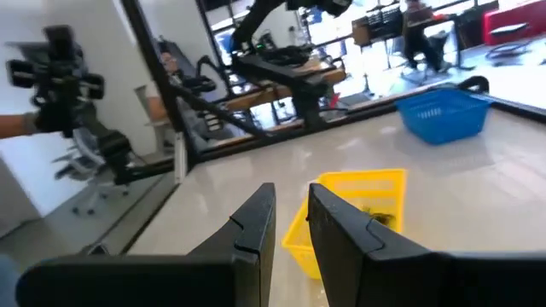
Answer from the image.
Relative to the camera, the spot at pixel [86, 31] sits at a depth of 302 cm.
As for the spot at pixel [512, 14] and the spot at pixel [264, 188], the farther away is the spot at pixel [512, 14].
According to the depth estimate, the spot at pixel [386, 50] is 318 cm from the camera.
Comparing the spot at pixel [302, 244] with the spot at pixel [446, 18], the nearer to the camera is the spot at pixel [302, 244].
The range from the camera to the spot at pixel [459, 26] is 311 cm.
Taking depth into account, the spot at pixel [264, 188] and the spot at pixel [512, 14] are 420 cm apart.
